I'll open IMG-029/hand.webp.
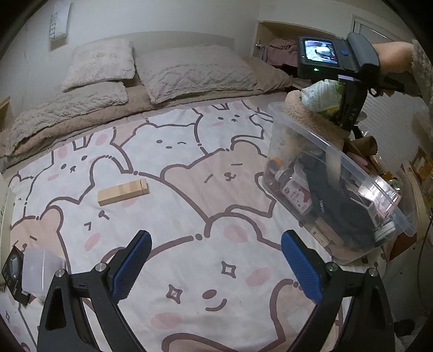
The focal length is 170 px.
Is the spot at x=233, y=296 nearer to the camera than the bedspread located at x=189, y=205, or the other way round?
the spot at x=233, y=296
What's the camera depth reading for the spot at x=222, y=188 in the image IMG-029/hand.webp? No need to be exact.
387 mm
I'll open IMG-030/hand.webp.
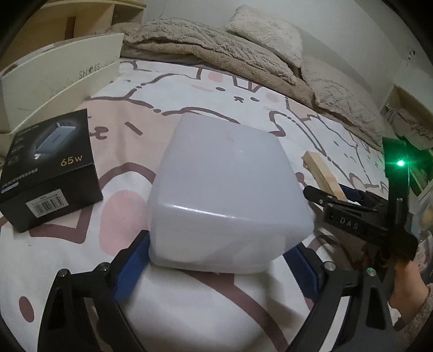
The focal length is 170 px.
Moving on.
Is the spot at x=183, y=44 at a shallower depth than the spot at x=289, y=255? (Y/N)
N
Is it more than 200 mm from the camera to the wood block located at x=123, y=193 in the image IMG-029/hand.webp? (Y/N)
Y
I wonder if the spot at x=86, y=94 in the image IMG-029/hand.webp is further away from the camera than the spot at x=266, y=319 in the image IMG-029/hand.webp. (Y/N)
Y
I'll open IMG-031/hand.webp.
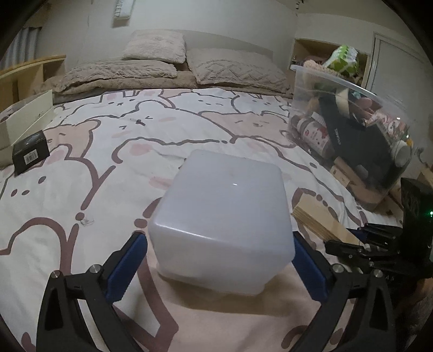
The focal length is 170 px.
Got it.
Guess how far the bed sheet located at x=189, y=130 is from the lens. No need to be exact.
342 mm
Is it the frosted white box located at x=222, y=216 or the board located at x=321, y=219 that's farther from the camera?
the board
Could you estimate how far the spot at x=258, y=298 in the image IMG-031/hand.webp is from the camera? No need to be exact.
110 mm
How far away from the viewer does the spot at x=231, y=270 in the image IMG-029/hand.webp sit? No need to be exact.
256 mm
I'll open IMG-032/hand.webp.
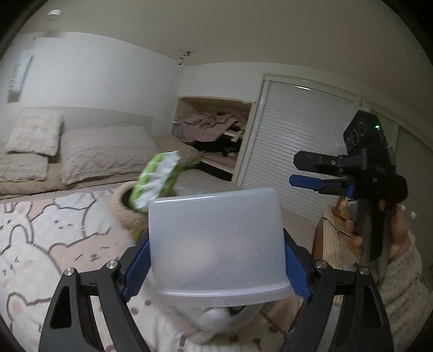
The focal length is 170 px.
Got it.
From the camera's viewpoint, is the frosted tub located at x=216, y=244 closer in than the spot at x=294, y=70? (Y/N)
Y
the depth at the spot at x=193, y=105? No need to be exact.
1570 mm
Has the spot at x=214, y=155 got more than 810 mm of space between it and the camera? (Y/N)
Y
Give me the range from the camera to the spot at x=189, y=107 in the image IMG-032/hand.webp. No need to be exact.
1545 mm
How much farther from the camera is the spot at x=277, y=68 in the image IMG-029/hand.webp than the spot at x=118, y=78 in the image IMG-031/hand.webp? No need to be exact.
394 mm
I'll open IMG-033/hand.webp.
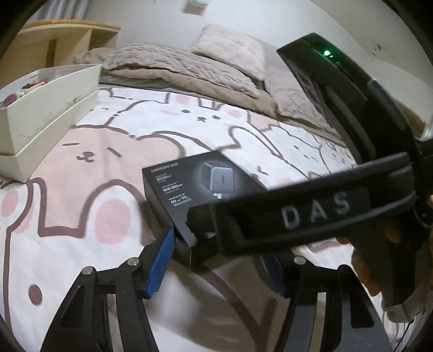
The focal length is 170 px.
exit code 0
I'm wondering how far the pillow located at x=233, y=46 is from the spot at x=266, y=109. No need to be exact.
369 mm
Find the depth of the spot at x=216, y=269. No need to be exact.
143 mm
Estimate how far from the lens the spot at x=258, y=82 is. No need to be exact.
769 mm
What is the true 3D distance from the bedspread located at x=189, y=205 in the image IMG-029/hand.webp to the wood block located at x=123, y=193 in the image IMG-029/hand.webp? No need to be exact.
149 mm
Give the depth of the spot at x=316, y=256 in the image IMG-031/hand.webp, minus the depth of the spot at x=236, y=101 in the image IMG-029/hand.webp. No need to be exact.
-680 mm
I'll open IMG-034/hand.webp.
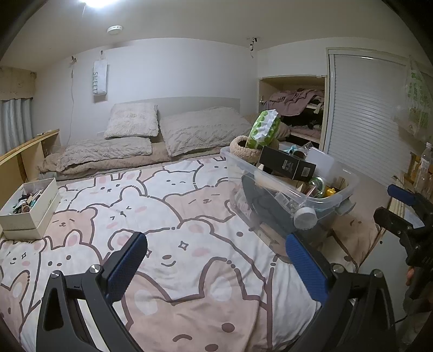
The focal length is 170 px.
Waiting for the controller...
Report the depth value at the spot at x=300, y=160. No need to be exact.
298 mm
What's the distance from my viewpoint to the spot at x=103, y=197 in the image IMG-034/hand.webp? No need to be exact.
615 mm
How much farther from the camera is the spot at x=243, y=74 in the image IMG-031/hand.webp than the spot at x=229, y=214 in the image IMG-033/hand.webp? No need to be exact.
743 mm
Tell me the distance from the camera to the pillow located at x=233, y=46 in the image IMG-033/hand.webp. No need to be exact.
588 mm
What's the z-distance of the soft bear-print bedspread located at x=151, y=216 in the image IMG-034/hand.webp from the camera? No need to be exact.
518 mm
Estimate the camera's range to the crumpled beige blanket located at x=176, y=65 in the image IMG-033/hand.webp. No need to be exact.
498 mm
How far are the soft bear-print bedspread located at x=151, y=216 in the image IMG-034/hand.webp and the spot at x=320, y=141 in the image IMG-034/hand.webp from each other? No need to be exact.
1193 mm
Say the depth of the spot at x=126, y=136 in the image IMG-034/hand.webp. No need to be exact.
966 mm
